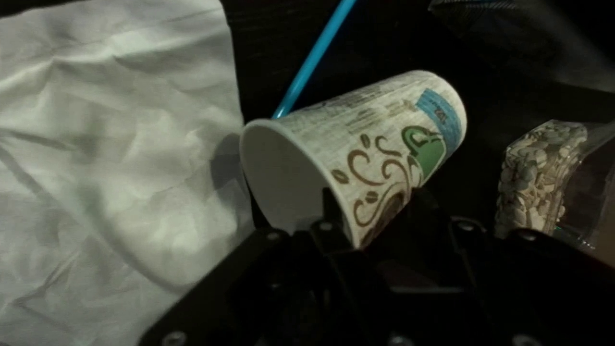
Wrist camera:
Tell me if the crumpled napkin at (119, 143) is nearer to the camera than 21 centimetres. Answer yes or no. Yes.
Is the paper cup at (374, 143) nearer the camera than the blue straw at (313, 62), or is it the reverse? The paper cup.
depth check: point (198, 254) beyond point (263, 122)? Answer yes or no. Yes.
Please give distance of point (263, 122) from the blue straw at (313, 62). 6.6 centimetres.
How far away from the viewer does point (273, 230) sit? 12.2 centimetres.
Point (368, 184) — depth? 14.9 centimetres.
